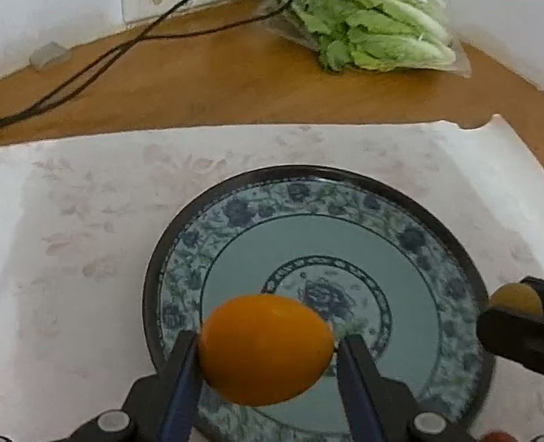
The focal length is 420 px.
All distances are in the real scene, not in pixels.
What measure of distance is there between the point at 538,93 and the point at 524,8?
12.6cm

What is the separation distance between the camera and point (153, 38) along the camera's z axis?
0.383m

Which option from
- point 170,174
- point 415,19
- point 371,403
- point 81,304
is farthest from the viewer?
point 415,19

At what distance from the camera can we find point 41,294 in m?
0.184

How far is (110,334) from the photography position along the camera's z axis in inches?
6.99

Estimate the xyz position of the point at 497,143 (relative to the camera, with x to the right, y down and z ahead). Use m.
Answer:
(0.207, -0.073, 0.336)

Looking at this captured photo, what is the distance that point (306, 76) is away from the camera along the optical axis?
37.2 cm

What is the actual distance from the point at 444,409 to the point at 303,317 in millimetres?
108

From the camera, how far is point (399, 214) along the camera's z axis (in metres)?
0.239

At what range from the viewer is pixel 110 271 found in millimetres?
199

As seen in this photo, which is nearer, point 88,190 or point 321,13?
point 88,190

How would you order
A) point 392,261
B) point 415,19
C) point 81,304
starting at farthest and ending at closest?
point 415,19
point 392,261
point 81,304

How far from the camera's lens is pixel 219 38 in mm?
401

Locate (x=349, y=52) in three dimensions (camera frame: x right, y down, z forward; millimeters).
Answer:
(78, -170, 390)

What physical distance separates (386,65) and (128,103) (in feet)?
0.832

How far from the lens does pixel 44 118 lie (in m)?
0.285

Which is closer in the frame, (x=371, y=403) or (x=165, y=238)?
(x=371, y=403)

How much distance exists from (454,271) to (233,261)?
0.123 m

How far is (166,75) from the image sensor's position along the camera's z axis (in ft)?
1.120

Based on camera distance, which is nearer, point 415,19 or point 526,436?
point 526,436

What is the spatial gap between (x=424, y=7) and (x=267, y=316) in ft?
1.457

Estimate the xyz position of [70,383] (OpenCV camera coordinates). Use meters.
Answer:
(-0.090, 0.072, 0.158)

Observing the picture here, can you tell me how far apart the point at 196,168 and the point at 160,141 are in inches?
1.56
